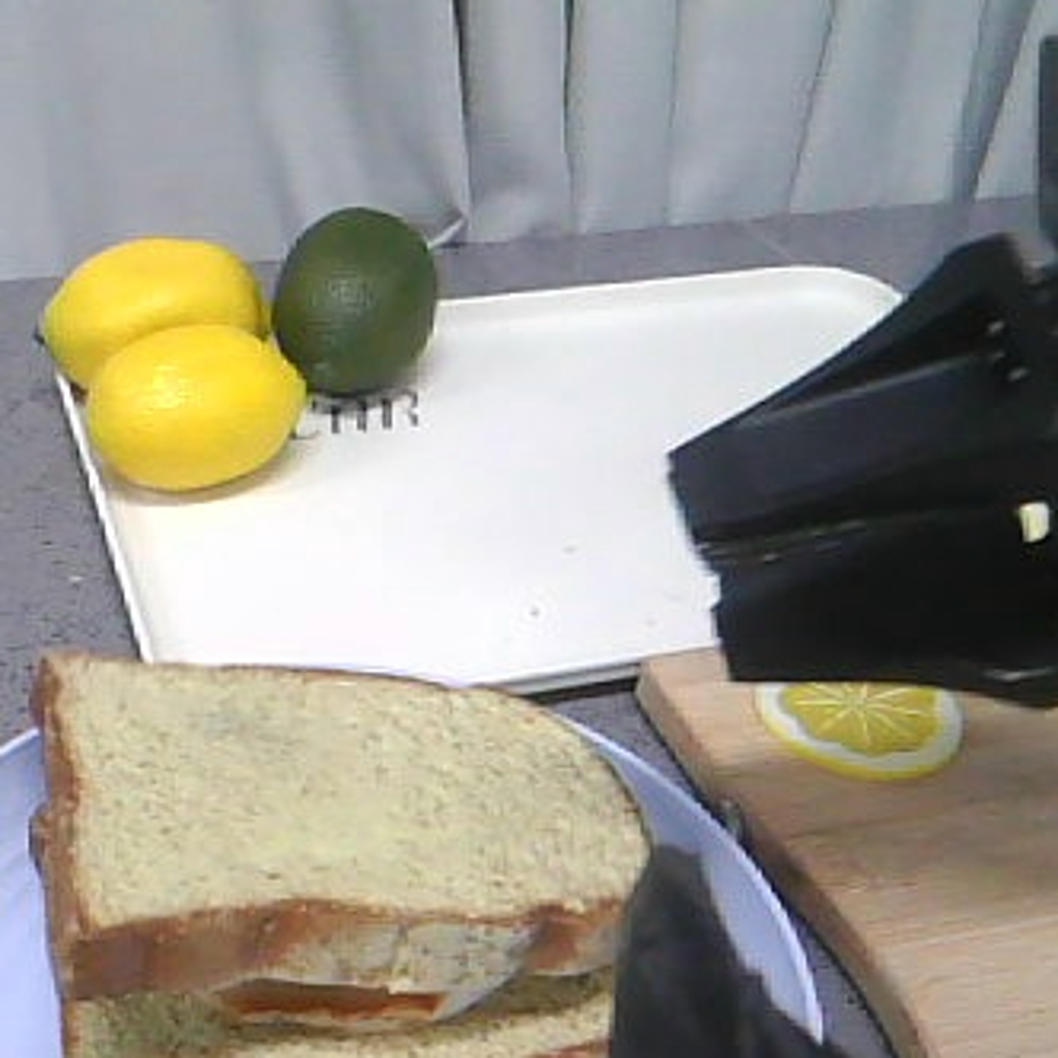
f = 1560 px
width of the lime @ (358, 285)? 6.3 cm.
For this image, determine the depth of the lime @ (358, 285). 60.3 cm.
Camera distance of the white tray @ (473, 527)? 56.6 cm.
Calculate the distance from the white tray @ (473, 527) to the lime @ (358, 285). 11.2 cm.
